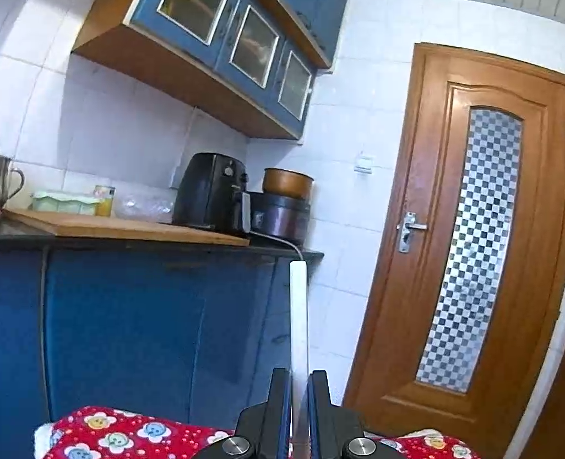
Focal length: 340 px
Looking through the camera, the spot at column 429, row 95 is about 4.7 feet away.
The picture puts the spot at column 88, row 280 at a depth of 1.8 feet.
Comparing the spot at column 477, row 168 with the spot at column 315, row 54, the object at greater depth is the spot at column 315, row 54.
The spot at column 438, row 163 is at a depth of 4.5 feet.
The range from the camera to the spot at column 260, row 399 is 4.3 feet.
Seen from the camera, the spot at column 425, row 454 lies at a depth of 1.2 feet.
